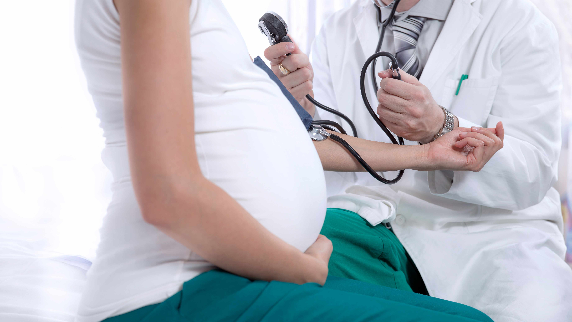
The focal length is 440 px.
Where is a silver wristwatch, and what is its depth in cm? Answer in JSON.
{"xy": [445, 124], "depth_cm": 90.9}
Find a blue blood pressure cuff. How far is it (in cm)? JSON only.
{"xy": [286, 93], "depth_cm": 73.4}
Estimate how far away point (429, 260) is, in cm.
94.1
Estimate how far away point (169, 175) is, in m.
0.481
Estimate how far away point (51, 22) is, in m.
0.797
